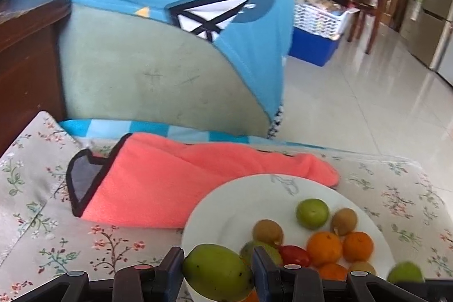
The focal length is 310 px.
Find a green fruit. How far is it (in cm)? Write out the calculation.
Location: (213, 269)
Endpoints: (189, 253), (247, 295)
Span in the image = √((247 − 189)² + (295 − 253)²) = 72 px
Physical span ≈ 3.4 cm
Distance = focal length × physical span ÷ span in the image = 310 × 3.4 ÷ 72 = 14.6 cm
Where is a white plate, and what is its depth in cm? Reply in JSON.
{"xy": [227, 214], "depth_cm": 29.0}
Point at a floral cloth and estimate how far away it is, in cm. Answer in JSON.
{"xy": [19, 212], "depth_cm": 25.5}
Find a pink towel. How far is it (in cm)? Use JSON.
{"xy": [156, 179], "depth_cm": 29.4}
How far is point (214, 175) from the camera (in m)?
0.32
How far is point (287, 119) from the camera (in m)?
1.14
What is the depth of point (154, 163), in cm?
30.5
